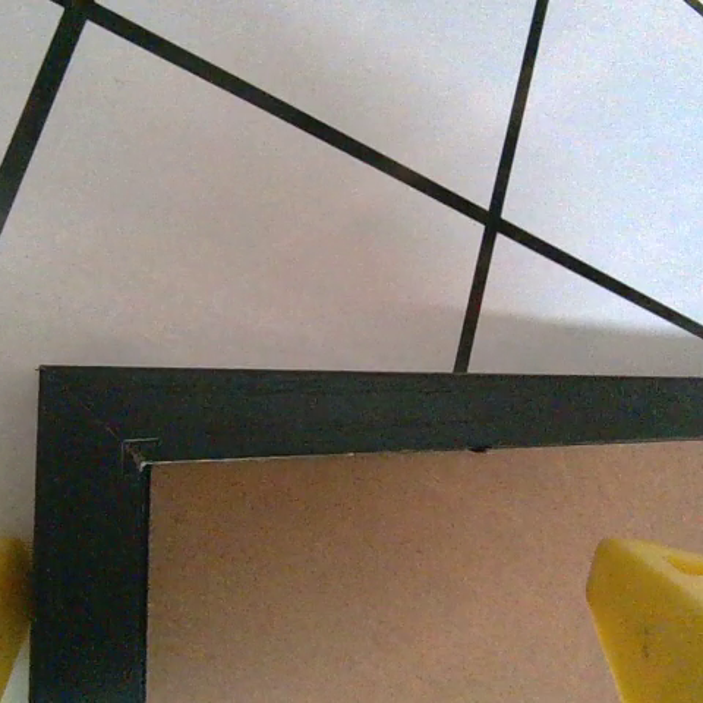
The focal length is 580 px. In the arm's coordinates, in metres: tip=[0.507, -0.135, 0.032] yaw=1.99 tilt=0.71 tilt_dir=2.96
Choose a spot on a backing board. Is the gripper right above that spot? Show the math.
Backing board: at (422, 571)
Where the gripper would land: (256, 538)
Offset right in the image ≈ 0.040 m
Offset up in the image ≈ -0.011 m
Image right, in the arm's axes = (cos(yaw), sin(yaw)) = (cos(1.99), sin(1.99)) = (-0.407, 0.913)
Image up, in the arm's axes = (-sin(yaw), cos(yaw)) = (-0.913, -0.407)
Move = offset right × image right + offset up × image up = 0.040 × (-0.407, 0.913) + (-0.011) × (-0.913, -0.407) = (-0.006, 0.041) m
Goal = tip + move = (0.507, -0.135) + (-0.006, 0.041) = (0.501, -0.094) m
Length of the move = √((-0.006)² + 0.041²) = 0.041 m
Lined up (within 0.02 m)? 0.041 ≥ 0.02, so no
